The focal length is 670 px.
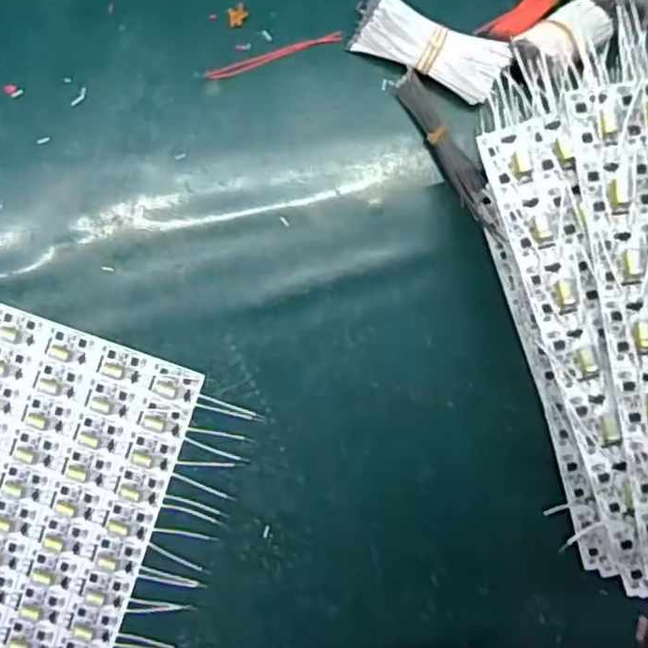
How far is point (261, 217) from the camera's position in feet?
1.361

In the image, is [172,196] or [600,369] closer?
[600,369]

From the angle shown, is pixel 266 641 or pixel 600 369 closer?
pixel 600 369

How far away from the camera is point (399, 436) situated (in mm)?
420

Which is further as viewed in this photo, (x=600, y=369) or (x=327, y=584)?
(x=327, y=584)

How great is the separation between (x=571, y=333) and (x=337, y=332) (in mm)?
130

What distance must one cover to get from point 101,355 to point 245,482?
0.120 meters

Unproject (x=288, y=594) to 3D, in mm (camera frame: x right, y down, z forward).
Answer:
(-24, 165, 416)

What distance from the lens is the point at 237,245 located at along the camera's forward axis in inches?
16.38

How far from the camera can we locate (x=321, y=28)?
1.336 ft

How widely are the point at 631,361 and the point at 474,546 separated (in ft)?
0.487

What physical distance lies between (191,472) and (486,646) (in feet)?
0.671

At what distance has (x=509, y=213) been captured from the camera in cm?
35.5

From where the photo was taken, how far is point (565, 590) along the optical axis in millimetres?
425

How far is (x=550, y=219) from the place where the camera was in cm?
35.5

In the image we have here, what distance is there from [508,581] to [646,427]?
0.133m

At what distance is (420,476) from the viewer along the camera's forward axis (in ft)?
1.381

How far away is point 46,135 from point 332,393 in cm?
24.4

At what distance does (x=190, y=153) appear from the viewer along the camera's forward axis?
411mm

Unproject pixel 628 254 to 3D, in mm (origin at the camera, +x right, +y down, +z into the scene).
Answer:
(146, -35, 345)

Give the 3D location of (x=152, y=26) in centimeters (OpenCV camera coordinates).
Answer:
(-10.9, -18.8, 40.1)
